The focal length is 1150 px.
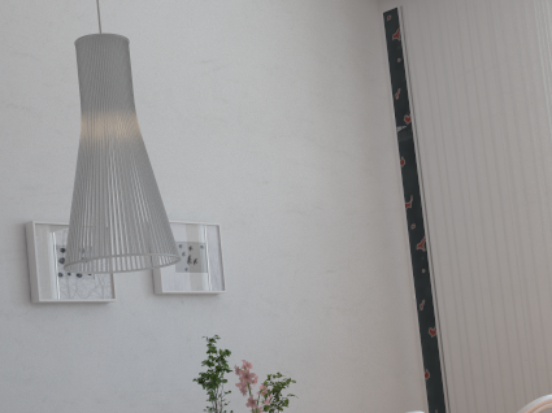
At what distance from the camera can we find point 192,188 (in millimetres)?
4524

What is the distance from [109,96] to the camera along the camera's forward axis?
9.85 ft

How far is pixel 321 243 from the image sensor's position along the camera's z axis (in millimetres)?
4963

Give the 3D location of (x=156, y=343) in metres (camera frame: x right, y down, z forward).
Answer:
(-0.43, 0.50, 4.25)

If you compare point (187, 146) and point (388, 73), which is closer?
point (187, 146)

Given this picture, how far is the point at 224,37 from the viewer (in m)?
4.81

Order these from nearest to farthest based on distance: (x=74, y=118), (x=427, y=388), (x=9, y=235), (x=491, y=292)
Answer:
1. (x=9, y=235)
2. (x=74, y=118)
3. (x=491, y=292)
4. (x=427, y=388)

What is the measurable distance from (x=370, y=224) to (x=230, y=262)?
2.92ft

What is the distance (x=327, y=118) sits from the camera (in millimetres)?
5152

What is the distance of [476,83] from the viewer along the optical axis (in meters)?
5.00

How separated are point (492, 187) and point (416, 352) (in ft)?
2.89

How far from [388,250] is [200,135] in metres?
1.14

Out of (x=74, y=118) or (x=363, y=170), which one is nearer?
(x=74, y=118)

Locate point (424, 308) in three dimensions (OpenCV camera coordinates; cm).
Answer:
(68, 47, 527)

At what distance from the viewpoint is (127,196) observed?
9.57 ft

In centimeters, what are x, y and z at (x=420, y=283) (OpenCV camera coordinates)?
(67, 36, 529)

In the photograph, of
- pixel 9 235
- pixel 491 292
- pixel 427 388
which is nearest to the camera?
pixel 9 235

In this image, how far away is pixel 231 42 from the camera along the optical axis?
4.83m

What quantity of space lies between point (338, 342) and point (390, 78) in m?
1.34

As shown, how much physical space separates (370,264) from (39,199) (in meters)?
1.68

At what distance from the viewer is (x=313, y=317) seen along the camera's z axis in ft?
15.9

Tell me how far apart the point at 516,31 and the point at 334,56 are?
2.79 feet
